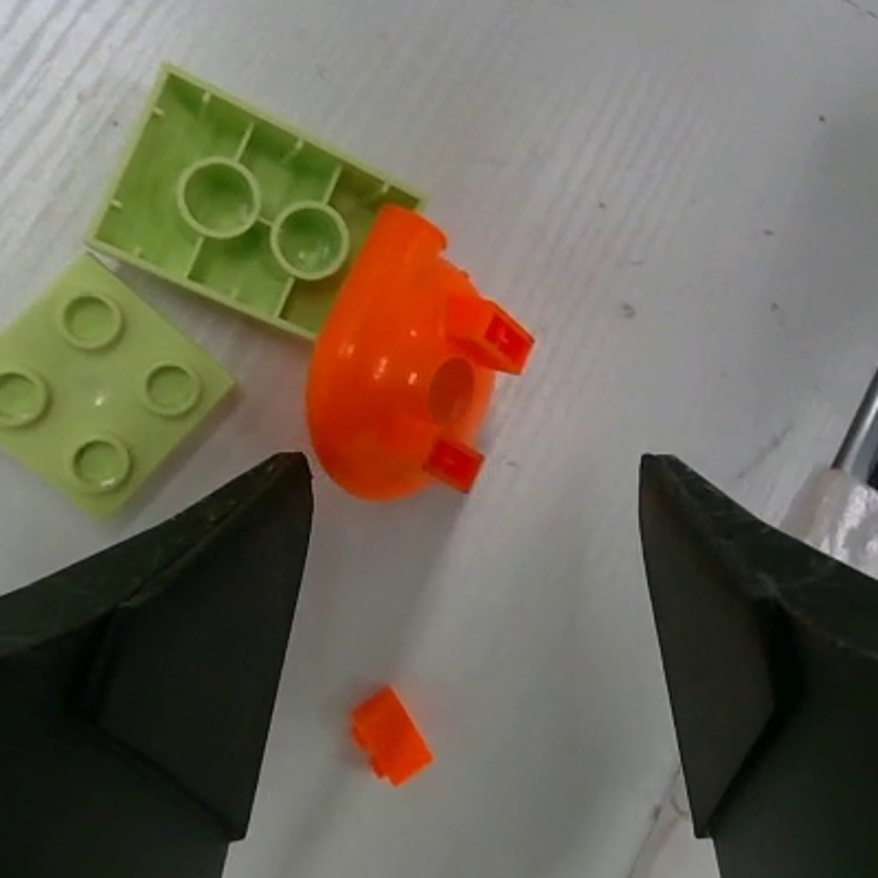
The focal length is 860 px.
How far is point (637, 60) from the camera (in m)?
0.190
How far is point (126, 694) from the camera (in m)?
0.078
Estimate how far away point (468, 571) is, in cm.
18.3
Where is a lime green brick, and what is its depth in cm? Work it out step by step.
Pixel: (88, 389)
Opposite edges: (14, 326), (165, 456)
Span in the image = sqrt((165 - 14)^2 + (456 - 326)^2) = 199 px
Actual span: about 3.0 cm
Depth = focal length * actual span / span in the image = 860 * 3.0 / 199 = 13.0 cm
